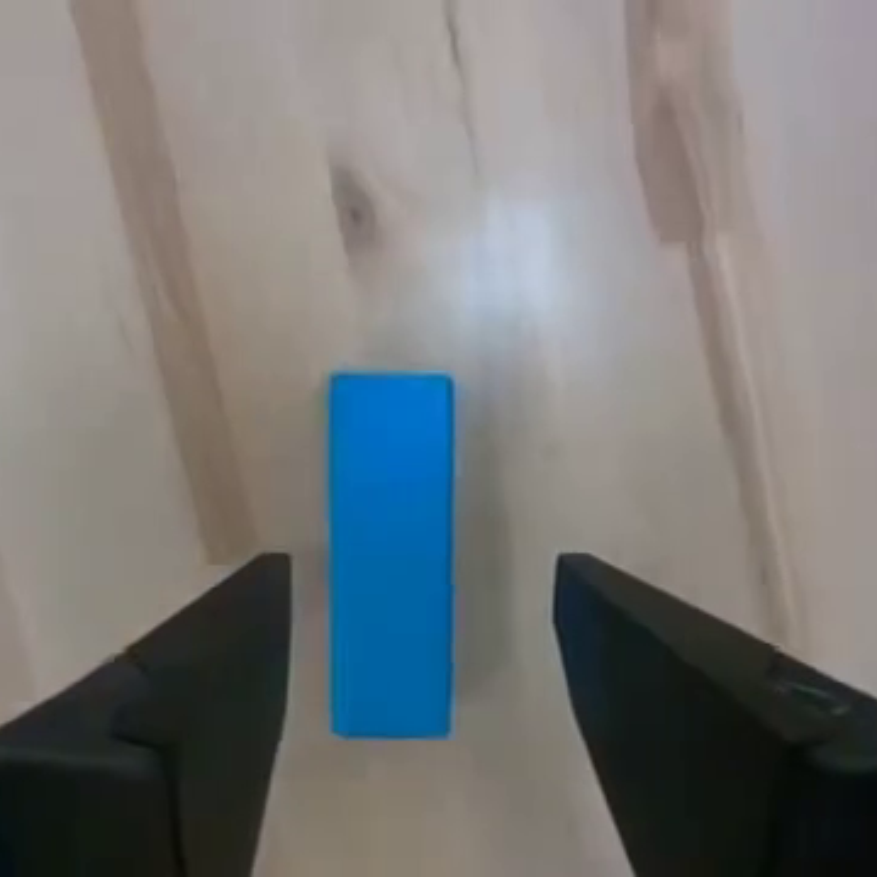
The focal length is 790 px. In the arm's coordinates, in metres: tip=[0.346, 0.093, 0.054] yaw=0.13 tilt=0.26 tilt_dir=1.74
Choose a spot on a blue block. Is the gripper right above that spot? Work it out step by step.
Blue block: pixel (388, 410)
Spot straight below the gripper: (411, 526)
Offset right in the image ≈ -0.004 m
Offset up in the image ≈ 0.022 m
Image right, in the arm's axes = (cos(yaw), sin(yaw)) = (cos(0.13), sin(0.13)) = (0.992, 0.130)
Image up, in the arm's axes = (-sin(yaw), cos(yaw)) = (-0.130, 0.992)
Move = offset right × image right + offset up × image up = -0.004 × (0.992, 0.130) + 0.022 × (-0.130, 0.992) = (-0.007, 0.021) m
Goal = tip + move = (0.346, 0.093) + (-0.007, 0.021) = (0.339, 0.114) m
Length of the move = √((-0.007)² + 0.021²) = 0.022 m
Lined up (within 0.02 m)? 0.022 ≥ 0.02, so no
